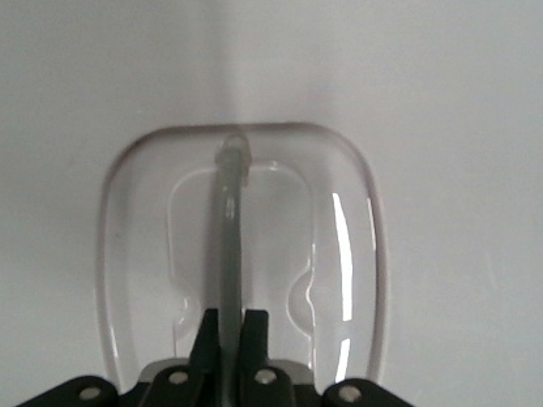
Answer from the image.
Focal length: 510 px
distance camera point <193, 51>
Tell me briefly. Depth: 0.154 m.
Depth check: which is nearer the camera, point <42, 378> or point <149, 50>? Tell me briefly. The nearer one is point <149, 50>.
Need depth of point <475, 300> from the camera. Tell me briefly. Point <475, 300> sits about 0.185 m away.
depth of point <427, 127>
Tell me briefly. Roughly 0.165 m from the viewpoint.
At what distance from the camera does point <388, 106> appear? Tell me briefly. It's roughly 0.163 m from the lens.
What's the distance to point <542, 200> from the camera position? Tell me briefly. Looks like 0.176 m.
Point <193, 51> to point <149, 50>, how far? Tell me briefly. I'd say 0.014 m.
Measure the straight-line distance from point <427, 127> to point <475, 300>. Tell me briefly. That's roughly 0.067 m.
